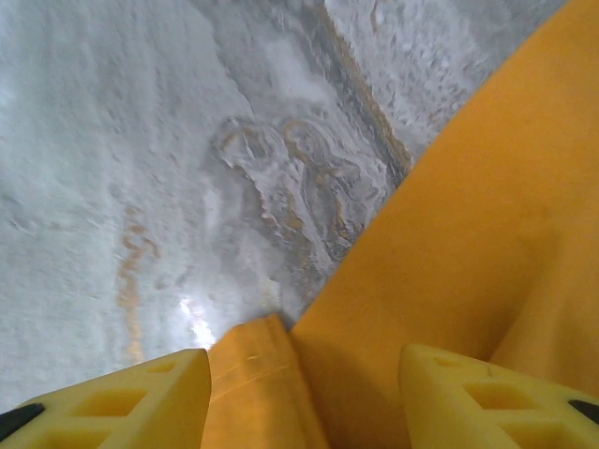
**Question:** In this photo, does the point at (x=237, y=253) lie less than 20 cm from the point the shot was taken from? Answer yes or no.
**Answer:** Yes

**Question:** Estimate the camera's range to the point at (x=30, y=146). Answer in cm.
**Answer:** 18

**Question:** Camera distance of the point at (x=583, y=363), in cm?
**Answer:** 10

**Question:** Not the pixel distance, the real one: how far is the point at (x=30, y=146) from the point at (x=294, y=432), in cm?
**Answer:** 18

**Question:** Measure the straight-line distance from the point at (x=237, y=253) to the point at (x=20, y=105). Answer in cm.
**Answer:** 14

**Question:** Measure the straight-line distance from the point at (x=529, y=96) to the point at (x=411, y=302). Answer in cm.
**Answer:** 8

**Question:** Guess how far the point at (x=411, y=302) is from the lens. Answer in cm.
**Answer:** 12

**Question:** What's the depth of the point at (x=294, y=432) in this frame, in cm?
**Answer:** 11

